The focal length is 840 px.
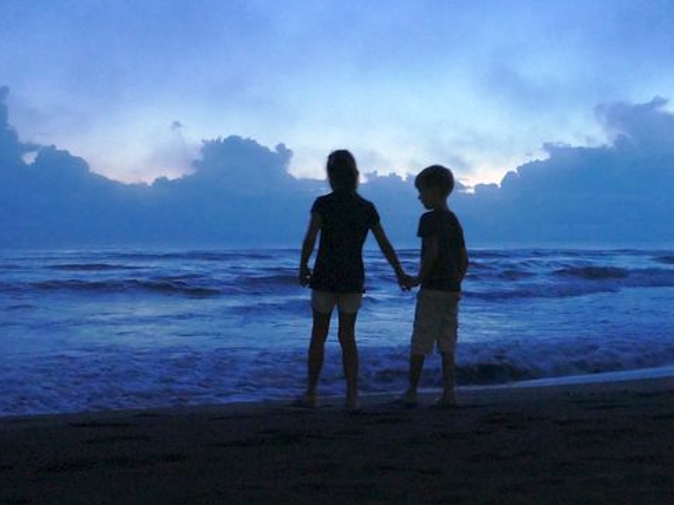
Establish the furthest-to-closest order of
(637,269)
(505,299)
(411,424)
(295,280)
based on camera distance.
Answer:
(637,269), (295,280), (505,299), (411,424)

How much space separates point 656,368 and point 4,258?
26036 millimetres

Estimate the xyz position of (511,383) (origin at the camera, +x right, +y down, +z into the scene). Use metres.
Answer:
(1.85, 1.40, 8.83)

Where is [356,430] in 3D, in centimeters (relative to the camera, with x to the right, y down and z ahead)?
(12, 108, 510)

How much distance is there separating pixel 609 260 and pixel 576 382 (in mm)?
31542

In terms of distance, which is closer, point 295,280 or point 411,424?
point 411,424

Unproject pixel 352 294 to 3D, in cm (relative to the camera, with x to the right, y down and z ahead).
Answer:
(12, 31, 632)

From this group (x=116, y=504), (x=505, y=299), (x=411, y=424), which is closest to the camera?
(x=116, y=504)

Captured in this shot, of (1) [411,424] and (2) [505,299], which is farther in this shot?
(2) [505,299]

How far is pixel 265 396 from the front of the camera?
7821mm

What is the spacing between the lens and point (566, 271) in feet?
93.4

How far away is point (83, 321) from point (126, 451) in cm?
909

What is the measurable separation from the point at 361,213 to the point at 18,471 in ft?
9.98

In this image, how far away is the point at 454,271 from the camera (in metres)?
6.31

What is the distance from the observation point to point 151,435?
16.9 ft

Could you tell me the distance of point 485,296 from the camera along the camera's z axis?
62.7ft

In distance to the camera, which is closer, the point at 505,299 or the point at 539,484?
the point at 539,484

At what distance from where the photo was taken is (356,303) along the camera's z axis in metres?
6.40

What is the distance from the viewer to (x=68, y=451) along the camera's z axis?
4.69 metres

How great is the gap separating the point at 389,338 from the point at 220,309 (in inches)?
203

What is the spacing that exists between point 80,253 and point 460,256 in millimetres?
31042

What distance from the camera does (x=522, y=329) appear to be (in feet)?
40.8

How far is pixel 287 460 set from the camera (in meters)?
4.26
